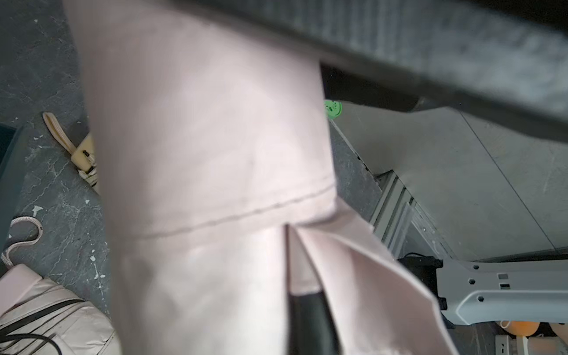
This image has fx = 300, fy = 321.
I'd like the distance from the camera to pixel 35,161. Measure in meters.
about 0.291 meters

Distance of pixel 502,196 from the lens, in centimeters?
about 65.1 centimeters

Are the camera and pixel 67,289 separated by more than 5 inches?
yes

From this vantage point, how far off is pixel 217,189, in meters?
about 0.049 meters

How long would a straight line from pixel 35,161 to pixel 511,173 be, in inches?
about 30.5 inches

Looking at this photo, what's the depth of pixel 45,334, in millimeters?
about 229 millimeters

